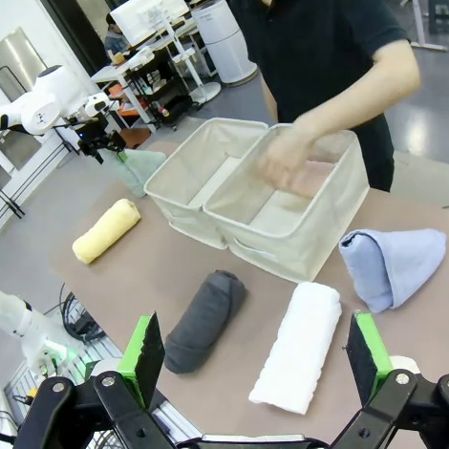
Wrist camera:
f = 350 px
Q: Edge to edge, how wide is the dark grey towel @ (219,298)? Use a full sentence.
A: From the image, the width of the dark grey towel @ (219,298) is estimated at 7.5 cm.
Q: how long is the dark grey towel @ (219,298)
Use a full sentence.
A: Measured along its longest side, the dark grey towel @ (219,298) is about 21.3 cm.
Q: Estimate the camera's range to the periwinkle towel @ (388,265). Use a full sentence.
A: The periwinkle towel @ (388,265) has a depth from the camera of 46.5 cm.
